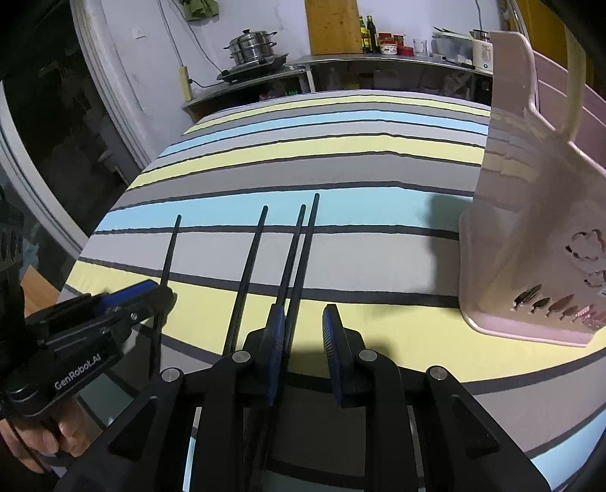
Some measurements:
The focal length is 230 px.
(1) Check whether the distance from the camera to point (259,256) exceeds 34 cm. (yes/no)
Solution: no
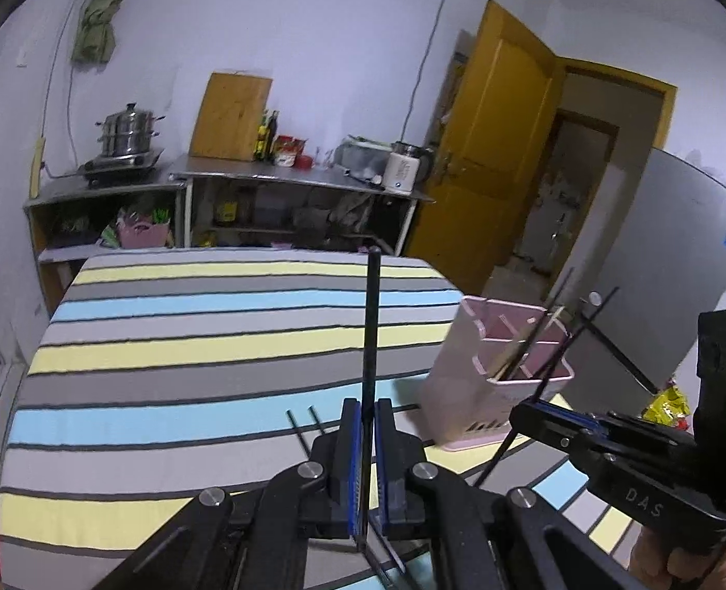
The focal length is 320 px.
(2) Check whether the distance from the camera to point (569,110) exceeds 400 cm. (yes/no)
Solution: no
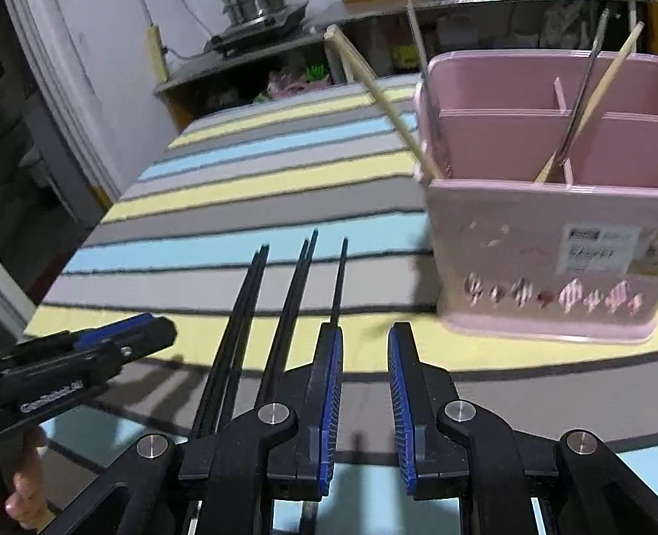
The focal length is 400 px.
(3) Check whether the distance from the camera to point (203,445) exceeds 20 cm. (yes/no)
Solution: no
